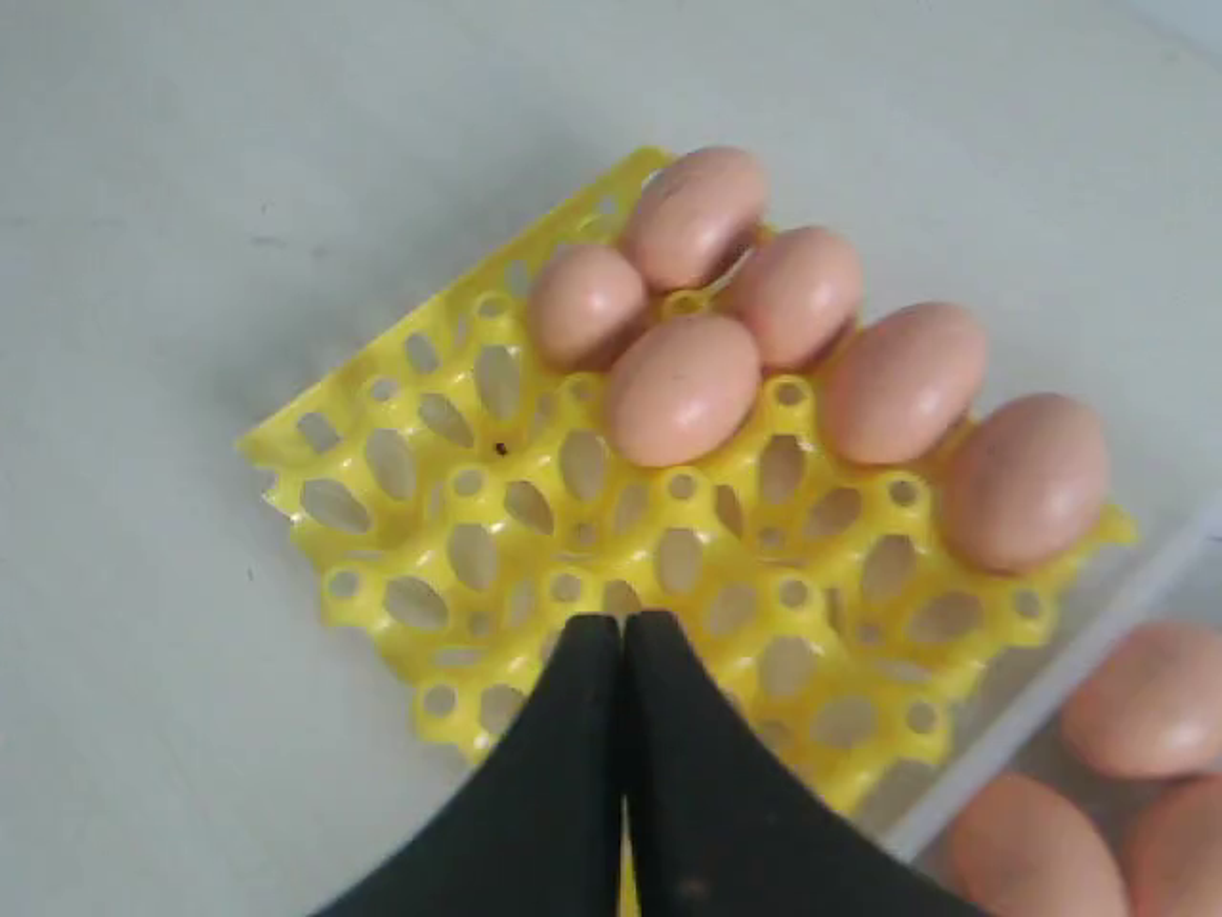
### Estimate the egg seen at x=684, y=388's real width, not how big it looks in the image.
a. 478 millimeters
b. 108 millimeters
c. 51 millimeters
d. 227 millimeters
c

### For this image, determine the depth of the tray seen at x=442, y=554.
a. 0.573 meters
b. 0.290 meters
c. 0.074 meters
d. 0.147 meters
b

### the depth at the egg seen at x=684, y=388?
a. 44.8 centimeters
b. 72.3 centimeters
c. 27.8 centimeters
c

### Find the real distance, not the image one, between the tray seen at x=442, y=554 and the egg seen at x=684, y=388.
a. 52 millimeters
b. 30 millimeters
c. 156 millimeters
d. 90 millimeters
d

